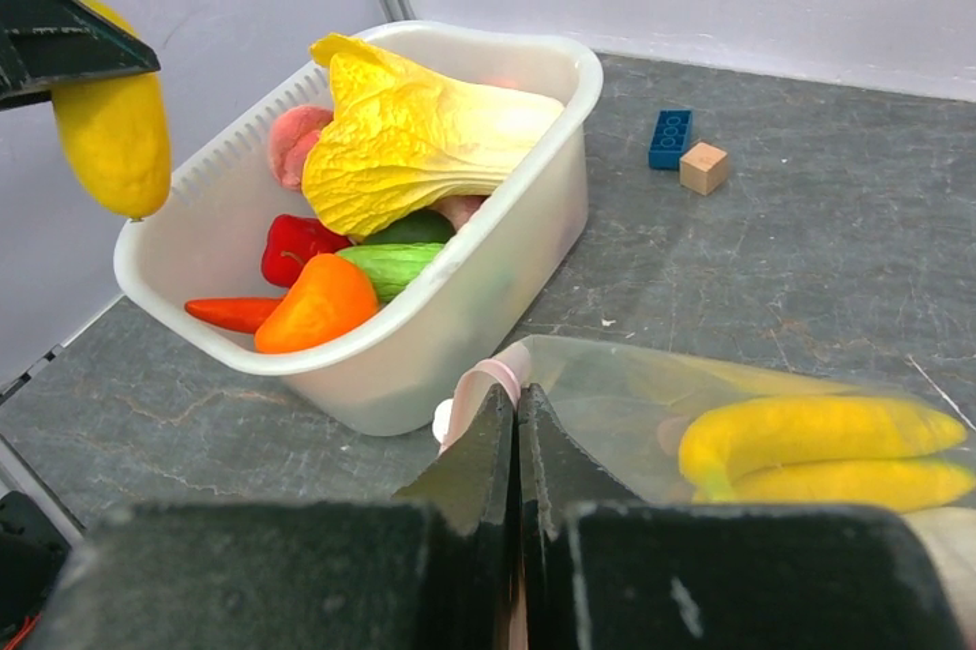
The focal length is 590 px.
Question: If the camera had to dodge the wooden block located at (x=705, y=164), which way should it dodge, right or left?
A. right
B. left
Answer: B

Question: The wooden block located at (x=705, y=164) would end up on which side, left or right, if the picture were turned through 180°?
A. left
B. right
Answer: A

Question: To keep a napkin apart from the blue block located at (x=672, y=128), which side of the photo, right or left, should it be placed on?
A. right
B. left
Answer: B

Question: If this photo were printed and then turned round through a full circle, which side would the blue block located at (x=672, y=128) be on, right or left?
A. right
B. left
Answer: A

